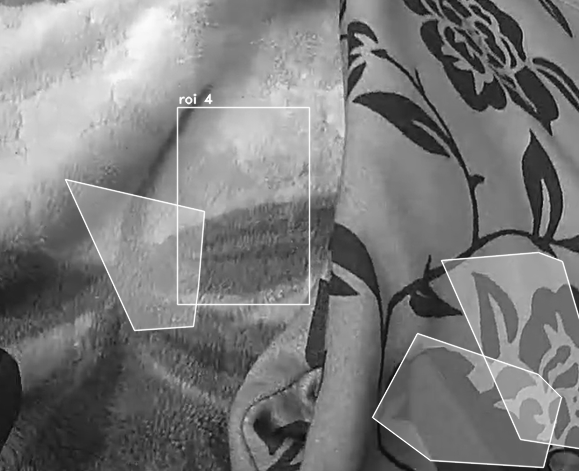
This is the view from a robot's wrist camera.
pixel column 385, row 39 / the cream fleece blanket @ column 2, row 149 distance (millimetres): 108
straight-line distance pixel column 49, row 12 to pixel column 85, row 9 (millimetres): 13
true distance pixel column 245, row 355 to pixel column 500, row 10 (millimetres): 157
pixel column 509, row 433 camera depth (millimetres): 85
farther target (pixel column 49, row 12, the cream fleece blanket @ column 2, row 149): pixel column 49, row 12
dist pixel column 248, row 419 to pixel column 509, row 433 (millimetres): 60
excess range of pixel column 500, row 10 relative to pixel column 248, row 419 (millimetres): 64
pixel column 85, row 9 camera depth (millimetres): 148
